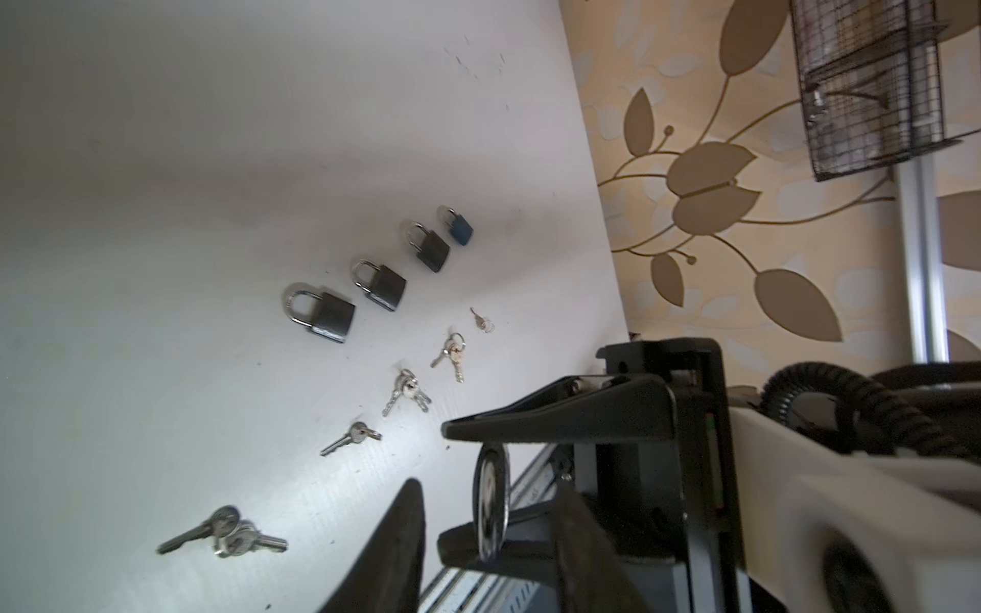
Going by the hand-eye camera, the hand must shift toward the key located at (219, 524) down.
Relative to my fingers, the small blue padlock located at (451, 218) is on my left.
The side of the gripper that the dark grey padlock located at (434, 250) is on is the left.
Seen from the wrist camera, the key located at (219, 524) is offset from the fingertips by 174 millimeters left.
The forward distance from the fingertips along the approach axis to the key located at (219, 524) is 80 millimeters.
